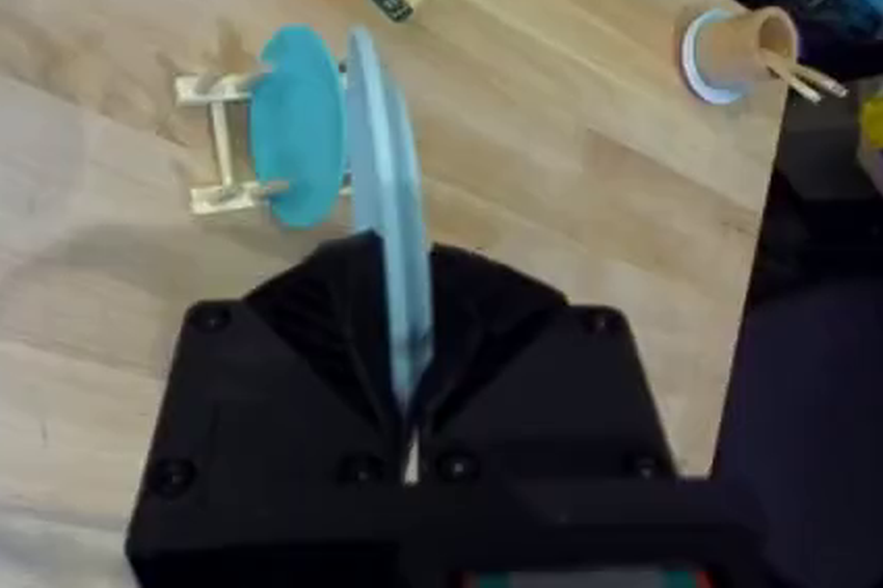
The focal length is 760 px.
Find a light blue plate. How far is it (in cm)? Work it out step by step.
Location: (298, 113)
Endpoints: (298, 25), (298, 227)
Size in pixels = 227 - 25 = 202 px
Physical size: about 11.2 cm
Distance = focal length * physical size / size in pixels = 760 * 11.2 / 202 = 42.1 cm
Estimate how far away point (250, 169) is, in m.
0.482
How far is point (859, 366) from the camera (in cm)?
132.7
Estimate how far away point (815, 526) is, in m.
1.257
